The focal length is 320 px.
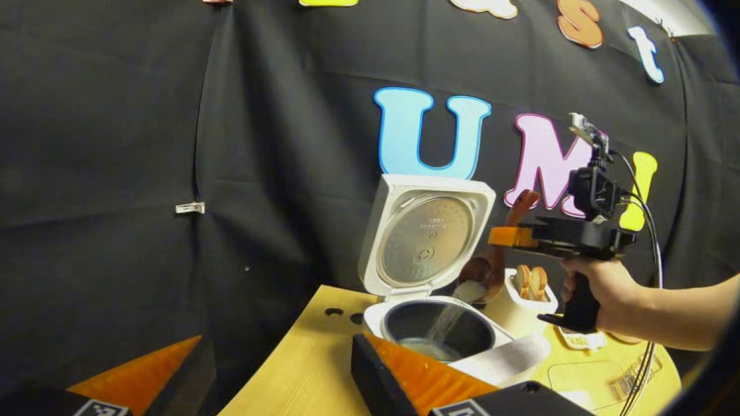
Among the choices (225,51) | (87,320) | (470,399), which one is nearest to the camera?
(470,399)

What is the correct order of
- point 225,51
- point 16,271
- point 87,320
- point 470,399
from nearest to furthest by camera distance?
point 470,399 < point 16,271 < point 87,320 < point 225,51

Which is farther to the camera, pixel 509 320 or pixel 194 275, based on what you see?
pixel 194 275

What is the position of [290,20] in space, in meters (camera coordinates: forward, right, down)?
(0.769, -0.194, -0.633)

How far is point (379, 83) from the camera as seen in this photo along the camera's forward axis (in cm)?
81.4

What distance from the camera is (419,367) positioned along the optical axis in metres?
0.12

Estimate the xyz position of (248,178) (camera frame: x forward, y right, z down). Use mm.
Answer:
(870, -353, -97)

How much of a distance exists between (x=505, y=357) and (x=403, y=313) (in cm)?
23.7

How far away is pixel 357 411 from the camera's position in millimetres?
427

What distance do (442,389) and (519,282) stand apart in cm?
66.1

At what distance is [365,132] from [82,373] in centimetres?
103.2

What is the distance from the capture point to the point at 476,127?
0.83 metres

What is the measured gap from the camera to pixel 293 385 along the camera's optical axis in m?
0.47

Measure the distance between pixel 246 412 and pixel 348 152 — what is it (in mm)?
734

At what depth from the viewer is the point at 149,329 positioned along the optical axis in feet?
2.15

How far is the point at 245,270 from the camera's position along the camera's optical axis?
0.93m

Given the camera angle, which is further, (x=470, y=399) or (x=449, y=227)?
(x=449, y=227)

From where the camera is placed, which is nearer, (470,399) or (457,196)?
(470,399)

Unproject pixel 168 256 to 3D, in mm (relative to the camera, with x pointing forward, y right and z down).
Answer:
(722, -533, 157)

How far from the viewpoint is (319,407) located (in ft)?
1.39

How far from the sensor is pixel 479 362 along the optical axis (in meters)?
0.35

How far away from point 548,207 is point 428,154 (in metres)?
0.43

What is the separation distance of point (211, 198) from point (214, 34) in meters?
0.59
